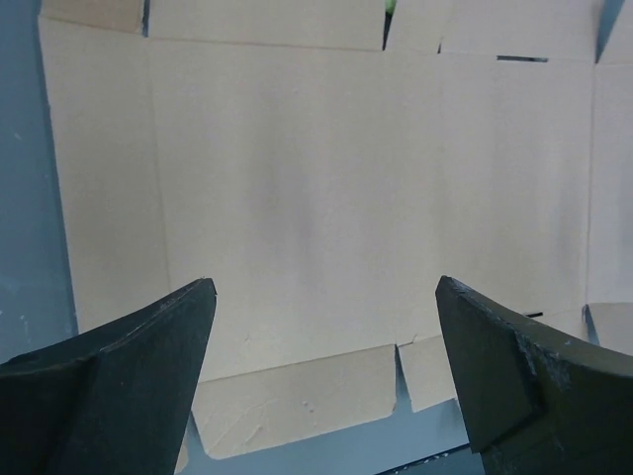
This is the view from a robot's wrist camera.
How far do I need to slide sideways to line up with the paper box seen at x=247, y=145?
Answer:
5.9cm to the left
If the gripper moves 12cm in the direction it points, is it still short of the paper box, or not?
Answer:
yes
